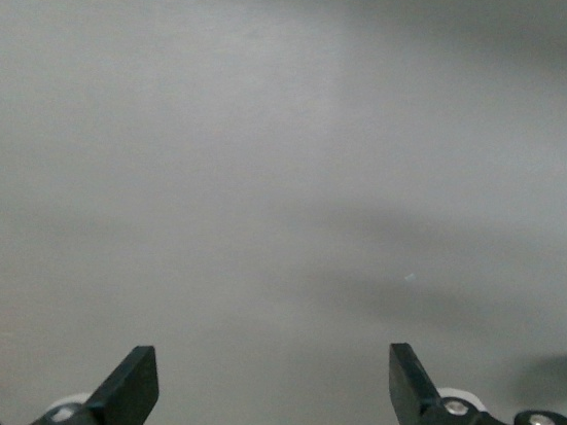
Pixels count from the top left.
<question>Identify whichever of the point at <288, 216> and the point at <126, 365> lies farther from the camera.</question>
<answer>The point at <288, 216>.</answer>
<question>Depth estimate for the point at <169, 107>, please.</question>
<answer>About 463 mm.</answer>
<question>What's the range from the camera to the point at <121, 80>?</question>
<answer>About 461 mm.</answer>
